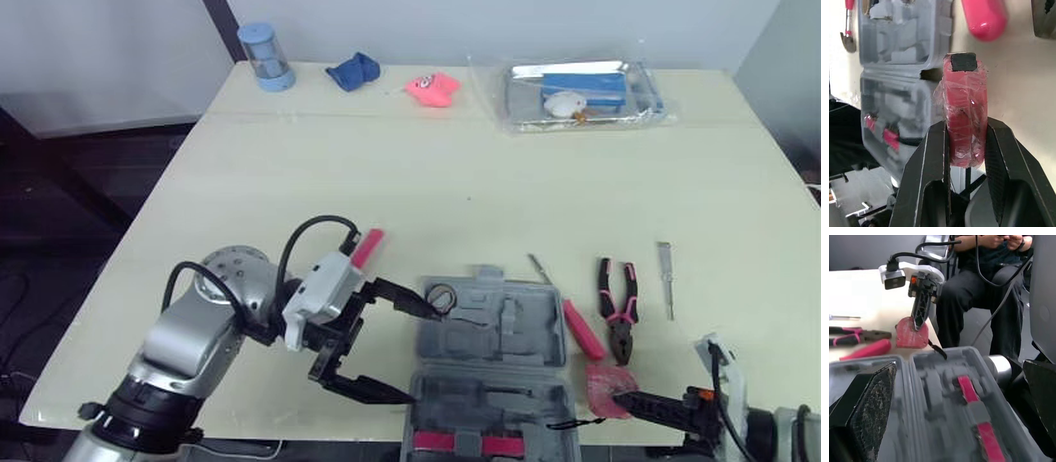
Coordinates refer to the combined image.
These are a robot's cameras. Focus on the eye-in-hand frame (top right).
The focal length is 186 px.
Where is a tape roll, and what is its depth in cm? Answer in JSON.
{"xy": [963, 94], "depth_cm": 7.6}
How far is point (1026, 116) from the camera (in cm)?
11.4
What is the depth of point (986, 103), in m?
0.077
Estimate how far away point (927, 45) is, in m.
0.163
